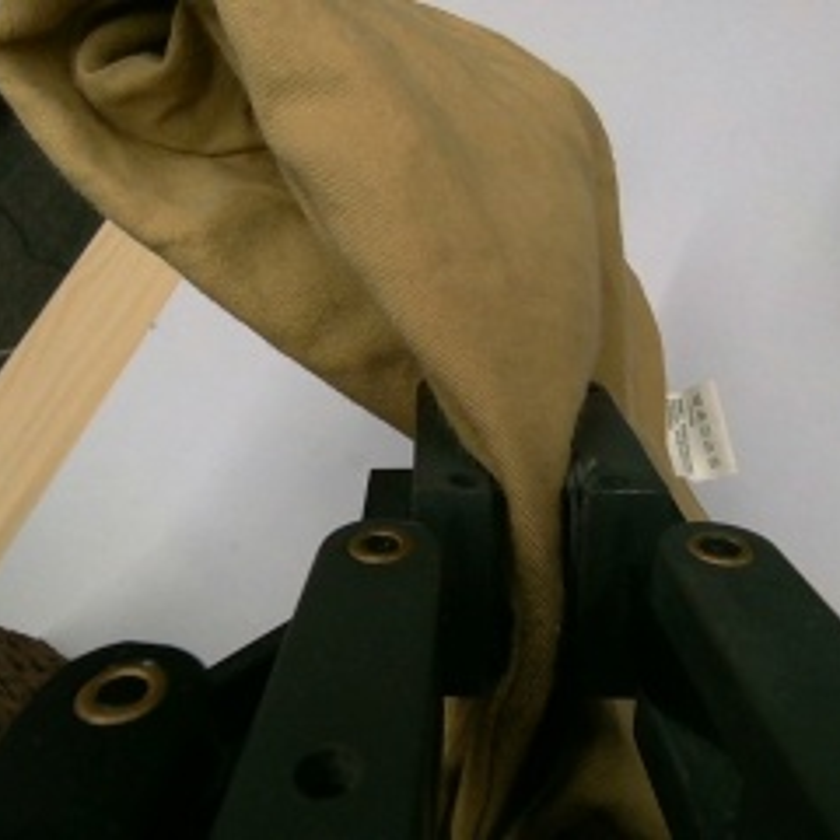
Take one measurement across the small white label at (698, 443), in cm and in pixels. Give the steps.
Physical span ≈ 3.8 cm
Edges: (685, 390), (707, 479)
Span in pixels = √((707 − 685)² + (479 − 390)²) = 92 px
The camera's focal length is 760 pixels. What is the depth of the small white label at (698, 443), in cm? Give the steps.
Distance from the camera = focal length × physical span ÷ span in pixels = 760 × 3.8 ÷ 92 = 31.4 cm
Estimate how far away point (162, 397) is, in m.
0.374
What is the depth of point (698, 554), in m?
0.074
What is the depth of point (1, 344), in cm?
128.8
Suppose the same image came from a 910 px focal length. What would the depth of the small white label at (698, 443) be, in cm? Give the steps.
Distance from the camera = focal length × physical span ÷ span in pixels = 910 × 3.8 ÷ 92 = 37.6 cm
